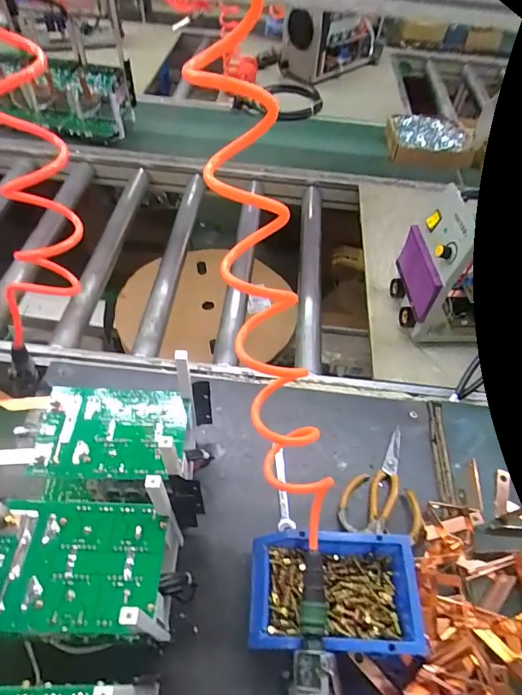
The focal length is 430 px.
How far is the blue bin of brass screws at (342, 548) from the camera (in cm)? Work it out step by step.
Edge pixels: (250, 593), (419, 593)
Real size ≈ 19.1 cm
Apparent size = 419 - 250 = 169 px
Depth = focal length × real size / apparent size = 430 × 19.1 / 169 = 48.6 cm
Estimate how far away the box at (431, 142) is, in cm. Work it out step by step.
Edge pixels: (386, 139), (477, 150)
Real size ≈ 24.8 cm
Apparent size = √((477 - 386)² + (150 - 139)²) = 92 px
Depth = focal length × real size / apparent size = 430 × 24.8 / 92 = 115.9 cm
